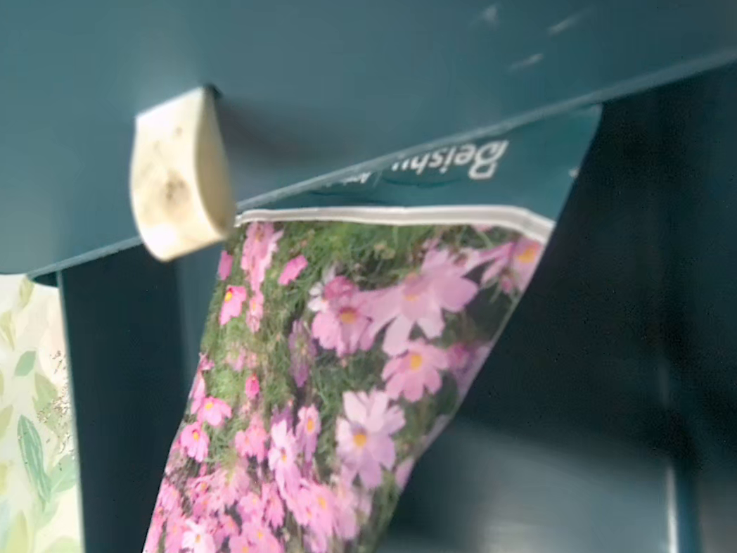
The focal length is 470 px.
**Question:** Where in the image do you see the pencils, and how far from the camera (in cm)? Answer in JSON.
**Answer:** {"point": null, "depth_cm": null}

**Question:** I want to know how far the pale knob is from the camera. (in cm) Roughly is fine. Answer in JSON.
**Answer:** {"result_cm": 7}

**Question:** Point to the purple packet. Answer in JSON.
**Answer:** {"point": [340, 392]}

